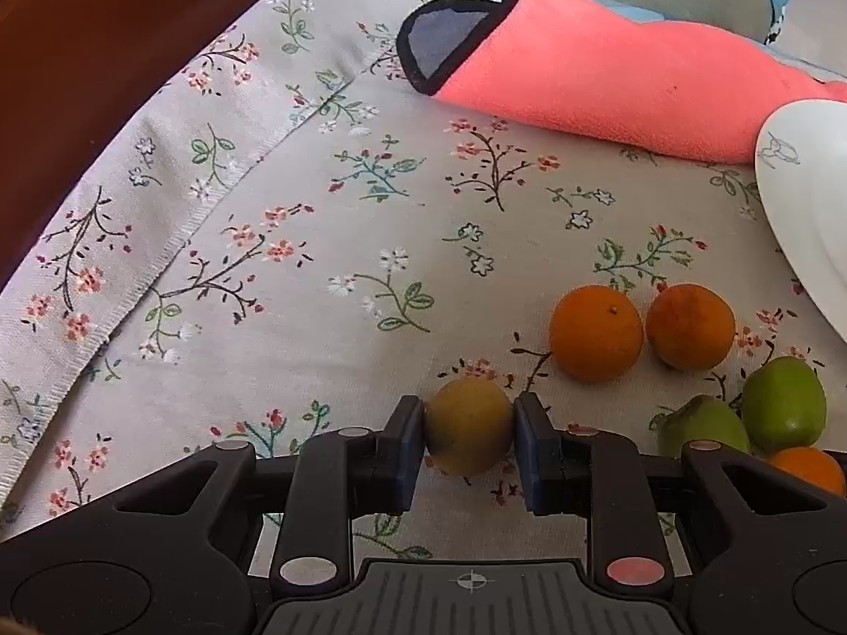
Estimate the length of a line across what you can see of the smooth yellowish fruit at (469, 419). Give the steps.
Actual size ≈ 2.7 cm
Edges: (469, 377), (469, 479)
Apparent size = 479 − 377 = 102 px
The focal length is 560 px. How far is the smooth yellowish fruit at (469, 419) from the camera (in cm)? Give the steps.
Depth = focal length × actual size / apparent size = 560 × 2.7 / 102 = 14.8 cm
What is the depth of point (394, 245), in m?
0.213
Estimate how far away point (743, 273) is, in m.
0.216
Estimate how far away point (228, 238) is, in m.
0.216
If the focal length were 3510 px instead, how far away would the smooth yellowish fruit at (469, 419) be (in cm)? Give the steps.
Depth = focal length × actual size / apparent size = 3510 × 2.7 / 102 = 92.9 cm
